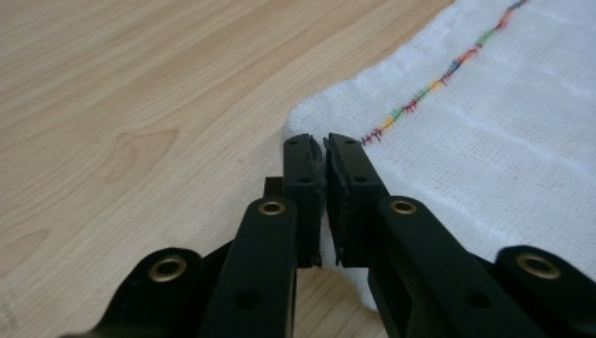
**Question:** I'm trying to tell which is farther from the camera, the surface at [473, 211] or the surface at [391, 238].
[A] the surface at [391, 238] [B] the surface at [473, 211]
**Answer:** B

**Question:** I'm trying to tell which is farther from the camera, the surface at [363, 33] or the surface at [560, 148].
[A] the surface at [363, 33] [B] the surface at [560, 148]
**Answer:** A

**Question:** I'm trying to tell which is farther from the camera, the surface at [569, 217] or the surface at [359, 185].
[A] the surface at [569, 217] [B] the surface at [359, 185]
**Answer:** A

**Question:** What's the camera depth reading for the surface at [562, 254]?
[A] 7.2 centimeters [B] 4.5 centimeters [C] 2.9 centimeters [D] 11.3 centimeters
**Answer:** D

**Question:** Estimate how far the surface at [391, 238] lies from the surface at [560, 148] in the physical scene.
[A] 27.7 centimeters [B] 12.8 centimeters
**Answer:** B

**Question:** How much is the distance from the surface at [473, 211] to the surface at [363, 33]?
[A] 21.7 centimeters [B] 11.3 centimeters
**Answer:** B

**Question:** In three-dimensional space, how far apart are the surface at [569, 217] and the surface at [359, 185]?
[A] 3.3 centimeters [B] 11.1 centimeters [C] 6.1 centimeters [D] 1.8 centimeters
**Answer:** B

